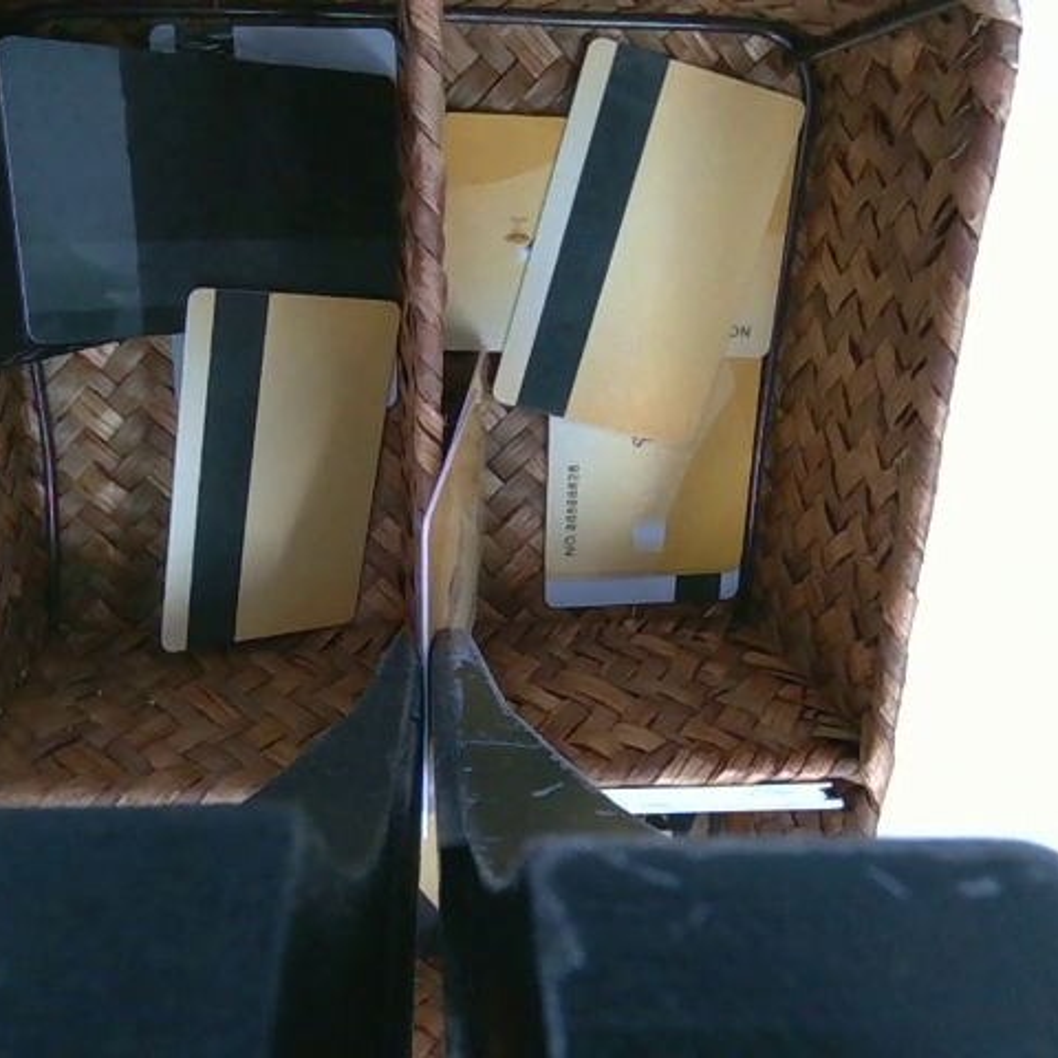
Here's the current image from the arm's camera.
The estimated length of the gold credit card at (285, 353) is 8.3 centimetres.
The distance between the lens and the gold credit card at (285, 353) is 21.4 centimetres.
